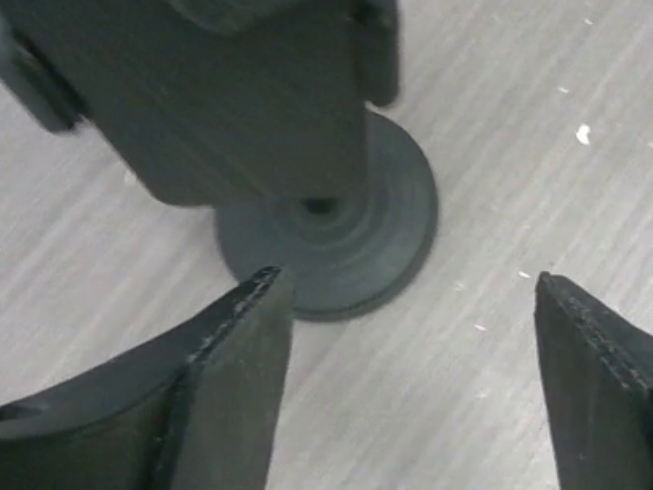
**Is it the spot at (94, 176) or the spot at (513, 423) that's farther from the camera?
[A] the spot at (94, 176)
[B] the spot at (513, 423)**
[A]

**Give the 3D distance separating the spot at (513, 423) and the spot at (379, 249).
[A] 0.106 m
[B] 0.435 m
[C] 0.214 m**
[A]

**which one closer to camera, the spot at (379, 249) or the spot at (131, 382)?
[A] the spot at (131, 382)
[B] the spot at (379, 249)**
[A]

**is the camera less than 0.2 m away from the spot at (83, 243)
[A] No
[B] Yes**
[A]

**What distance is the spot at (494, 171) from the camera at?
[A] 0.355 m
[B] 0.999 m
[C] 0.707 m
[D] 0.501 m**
[A]

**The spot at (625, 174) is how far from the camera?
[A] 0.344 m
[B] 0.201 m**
[A]

